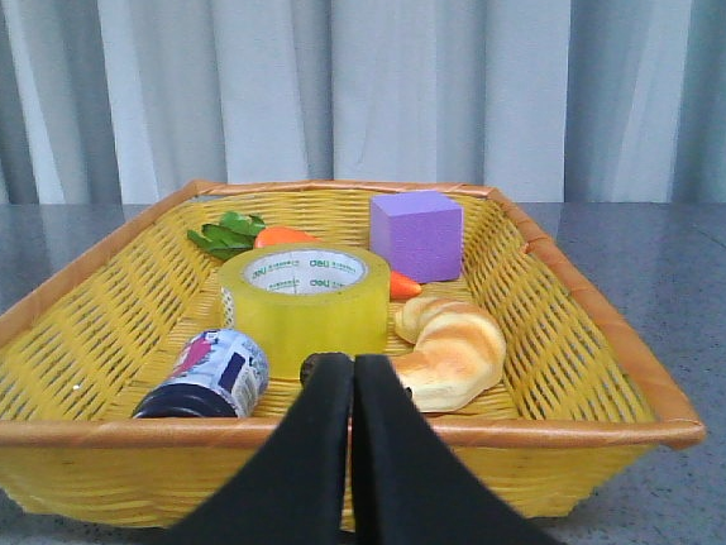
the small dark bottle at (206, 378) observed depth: 26.8 centimetres
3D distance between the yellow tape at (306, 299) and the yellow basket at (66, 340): 12.5 centimetres
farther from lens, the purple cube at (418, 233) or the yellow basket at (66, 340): the purple cube
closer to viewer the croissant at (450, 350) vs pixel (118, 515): pixel (118, 515)
